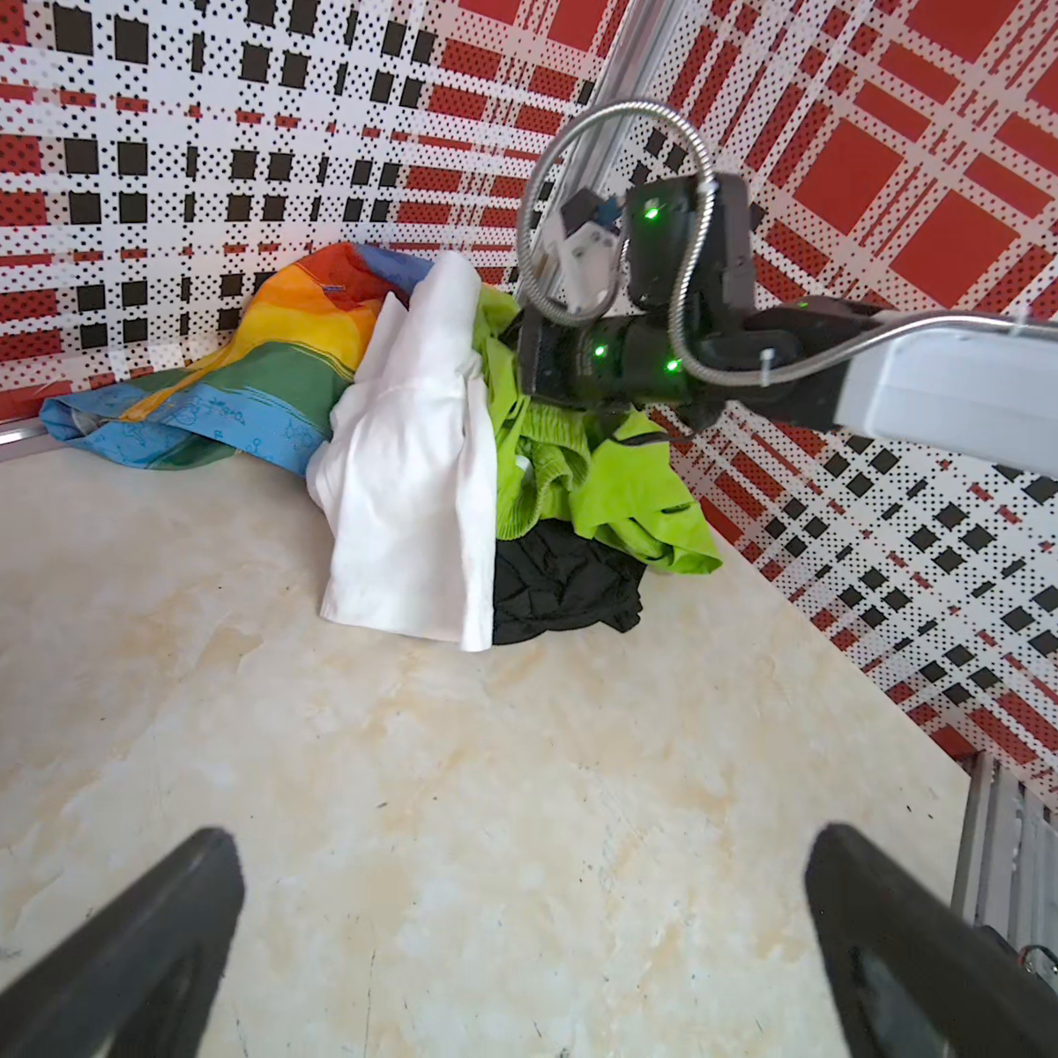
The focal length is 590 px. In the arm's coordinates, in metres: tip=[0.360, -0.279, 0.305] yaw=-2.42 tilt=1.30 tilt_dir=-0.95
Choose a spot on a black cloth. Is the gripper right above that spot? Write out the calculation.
Black cloth: at (558, 587)
Where the gripper would land: below the image
Gap right in the image ≈ 0.131 m
Gap up in the image ≈ 0.302 m
Image right, in the arm's axes = (cos(yaw), sin(yaw)) = (cos(-2.42), sin(-2.42)) = (-0.751, -0.661)
Image up, in the arm's axes = (-sin(yaw), cos(yaw)) = (0.661, -0.751)
Move = gap right * image right + gap up * image up = 0.131 * (-0.751, -0.661) + 0.302 * (0.661, -0.751) = (0.101, -0.313) m
New position = tip + move = (0.360, -0.279) + (0.101, -0.313) = (0.461, -0.592) m
Distance to move = sqrt(0.101^2 + (-0.313)^2) = 0.329 m
Lined up (within 0.02 m)? 0.329 >= 0.02, so no
